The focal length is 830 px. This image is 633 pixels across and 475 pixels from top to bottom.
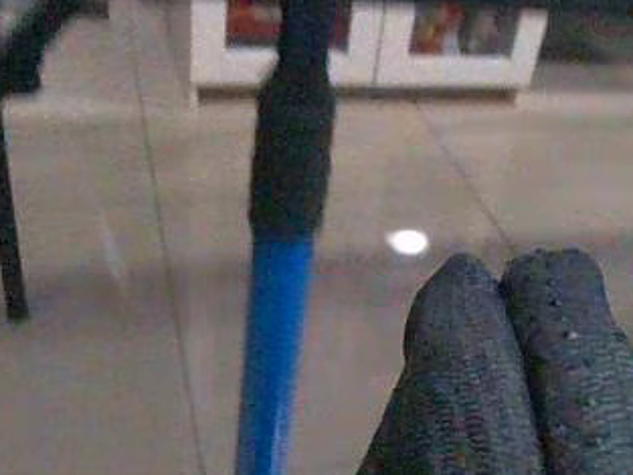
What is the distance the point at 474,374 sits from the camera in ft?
0.21

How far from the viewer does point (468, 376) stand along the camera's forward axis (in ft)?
0.21

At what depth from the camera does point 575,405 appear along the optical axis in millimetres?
62

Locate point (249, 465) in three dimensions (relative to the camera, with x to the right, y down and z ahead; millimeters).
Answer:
(-26, 91, 334)

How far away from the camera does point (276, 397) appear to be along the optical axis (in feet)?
1.01

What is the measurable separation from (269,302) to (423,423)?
214mm

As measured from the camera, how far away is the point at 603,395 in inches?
2.48

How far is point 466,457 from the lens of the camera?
0.06 meters

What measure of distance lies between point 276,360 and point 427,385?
231mm

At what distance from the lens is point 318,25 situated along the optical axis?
0.22m

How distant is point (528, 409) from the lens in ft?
0.21

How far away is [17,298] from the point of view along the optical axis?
979 mm

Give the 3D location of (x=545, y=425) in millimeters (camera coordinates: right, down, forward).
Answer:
(18, 15, 62)

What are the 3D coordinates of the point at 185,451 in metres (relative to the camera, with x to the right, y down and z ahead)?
(-0.136, 0.227, 0.895)
